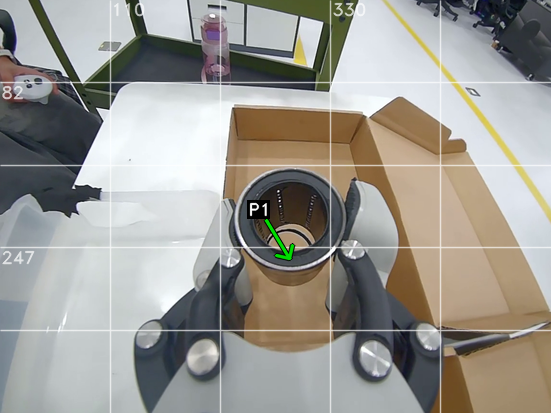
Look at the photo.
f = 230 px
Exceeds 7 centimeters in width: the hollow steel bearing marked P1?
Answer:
nope
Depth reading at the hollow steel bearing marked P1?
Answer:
Somewhere near 10.1 centimeters.
